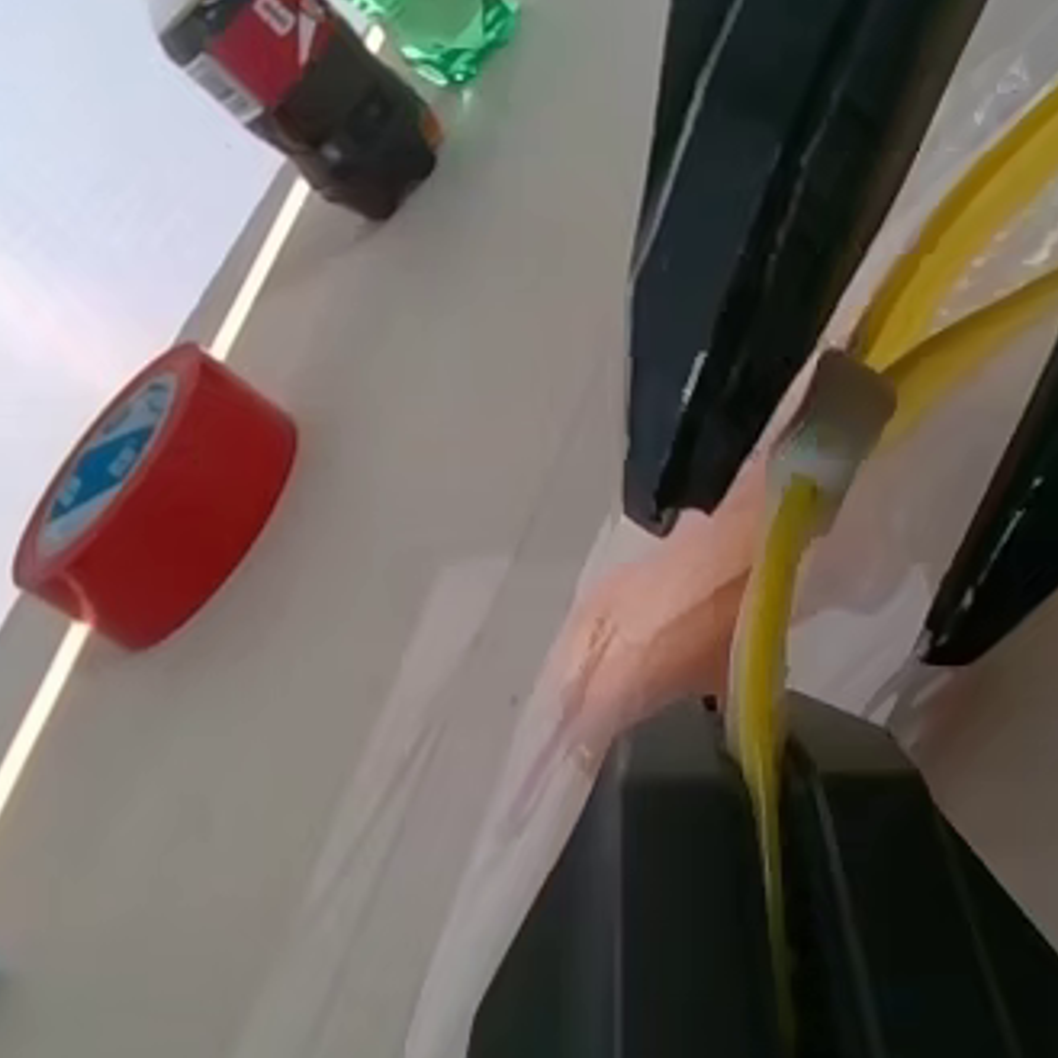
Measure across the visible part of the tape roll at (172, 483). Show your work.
Physical size ≈ 10.0 cm
Edges: (79, 616), (243, 382)
Apparent size = √((243 − 79)² + (616 − 382)²) = 286 px
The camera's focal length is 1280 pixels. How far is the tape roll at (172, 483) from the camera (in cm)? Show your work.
Distance from the camera = focal length × physical size / apparent size = 1280 × 10.0 / 286 = 44.8 cm
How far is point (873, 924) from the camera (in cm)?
6.5
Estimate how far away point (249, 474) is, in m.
0.44
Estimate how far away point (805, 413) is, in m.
0.10
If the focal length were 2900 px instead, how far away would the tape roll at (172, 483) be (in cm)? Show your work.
Distance from the camera = focal length × physical size / apparent size = 2900 × 10.0 / 286 = 101.4 cm
